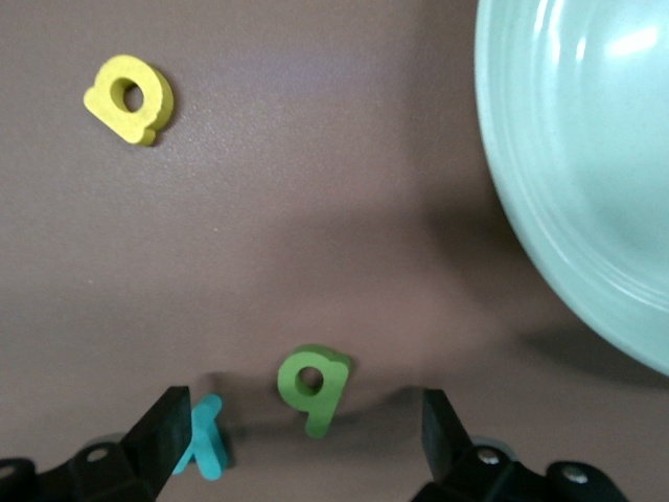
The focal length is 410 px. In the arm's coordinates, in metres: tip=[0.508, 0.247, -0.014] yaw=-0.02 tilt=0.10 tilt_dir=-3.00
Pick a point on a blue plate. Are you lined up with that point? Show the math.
Blue plate: pixel (572, 72)
Where the gripper would land: (310, 399)
Offset right in the picture ≈ 0.087 m
Offset up in the picture ≈ 0.120 m
Picture right, in the arm's axes = (cos(yaw), sin(yaw)) = (cos(-0.02), sin(-0.02)) = (1.000, -0.020)
Picture up, in the arm's axes = (-sin(yaw), cos(yaw)) = (0.020, 1.000)
Move = offset right × picture right + offset up × picture up = 0.087 × (1.000, -0.020) + 0.120 × (0.020, 1.000) = (0.089, 0.118) m
Target = tip + move = (0.508, 0.247) + (0.089, 0.118) = (0.597, 0.365) m
Distance to move = √(0.089² + 0.118²) = 0.148 m
Lined up (within 0.02 m)? 0.148 ≥ 0.02, so no
